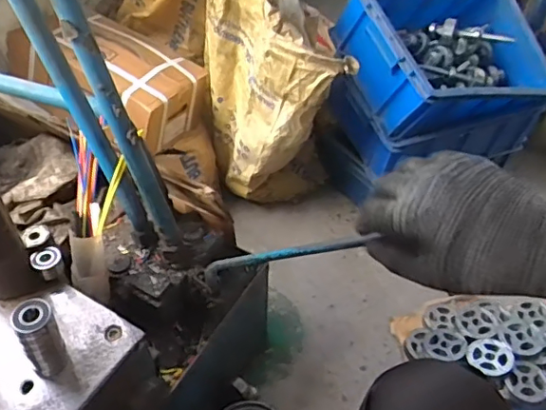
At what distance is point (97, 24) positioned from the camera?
1257 mm

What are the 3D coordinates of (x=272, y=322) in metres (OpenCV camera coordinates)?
(-0.003, 0.254, 1.167)

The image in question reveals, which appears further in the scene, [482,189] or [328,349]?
[328,349]

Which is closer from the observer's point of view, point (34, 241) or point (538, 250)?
point (538, 250)

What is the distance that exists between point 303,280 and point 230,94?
44.0cm

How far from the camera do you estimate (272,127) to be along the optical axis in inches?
42.68

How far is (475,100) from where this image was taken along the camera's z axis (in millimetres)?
1120

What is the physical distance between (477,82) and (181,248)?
2.501 feet

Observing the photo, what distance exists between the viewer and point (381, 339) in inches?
45.08

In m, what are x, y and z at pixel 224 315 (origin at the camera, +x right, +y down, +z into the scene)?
(-0.075, 0.170, 0.834)

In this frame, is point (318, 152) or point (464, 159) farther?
point (318, 152)

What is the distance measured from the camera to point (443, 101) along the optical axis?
3.507 ft

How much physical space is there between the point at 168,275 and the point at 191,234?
78 millimetres

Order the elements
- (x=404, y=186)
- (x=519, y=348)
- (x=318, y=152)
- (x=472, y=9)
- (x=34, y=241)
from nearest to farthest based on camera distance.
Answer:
(x=404, y=186) < (x=34, y=241) < (x=519, y=348) < (x=472, y=9) < (x=318, y=152)

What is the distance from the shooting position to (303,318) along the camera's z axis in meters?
1.167

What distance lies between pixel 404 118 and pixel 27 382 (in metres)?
0.799

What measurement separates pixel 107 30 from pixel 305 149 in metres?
0.551

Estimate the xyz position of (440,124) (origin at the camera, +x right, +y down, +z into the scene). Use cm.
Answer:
(34.0, -16.4, 114.1)

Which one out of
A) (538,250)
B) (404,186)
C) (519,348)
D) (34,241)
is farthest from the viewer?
(519,348)

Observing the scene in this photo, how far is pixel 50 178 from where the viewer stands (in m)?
0.838

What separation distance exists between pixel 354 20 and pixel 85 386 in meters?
0.858

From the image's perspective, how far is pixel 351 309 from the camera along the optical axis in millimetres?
1188

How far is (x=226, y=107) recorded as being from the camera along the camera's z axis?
121.5 centimetres
